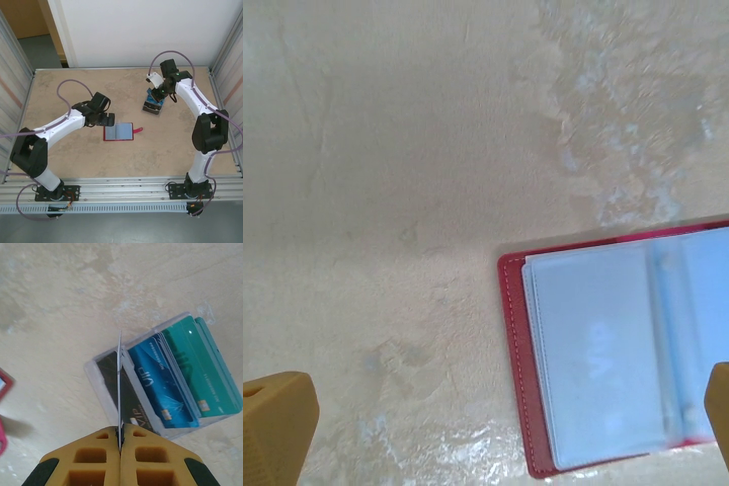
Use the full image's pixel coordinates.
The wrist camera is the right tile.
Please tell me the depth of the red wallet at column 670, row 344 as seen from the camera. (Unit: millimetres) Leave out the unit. 184
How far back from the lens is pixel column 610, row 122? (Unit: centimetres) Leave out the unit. 18.8
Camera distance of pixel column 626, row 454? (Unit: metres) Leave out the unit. 0.185
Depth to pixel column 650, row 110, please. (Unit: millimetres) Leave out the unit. 188
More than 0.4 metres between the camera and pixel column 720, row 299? no
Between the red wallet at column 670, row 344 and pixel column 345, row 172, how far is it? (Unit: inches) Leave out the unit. 6.9
